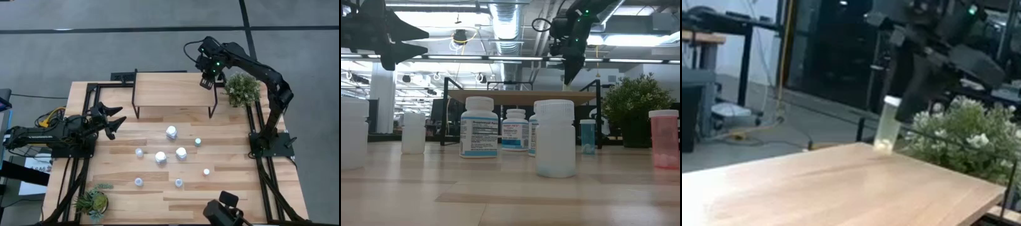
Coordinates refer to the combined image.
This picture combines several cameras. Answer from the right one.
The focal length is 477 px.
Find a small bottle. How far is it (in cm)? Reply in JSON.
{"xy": [886, 125], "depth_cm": 52.2}
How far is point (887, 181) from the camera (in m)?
0.462
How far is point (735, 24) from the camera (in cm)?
352.5
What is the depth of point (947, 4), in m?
0.478
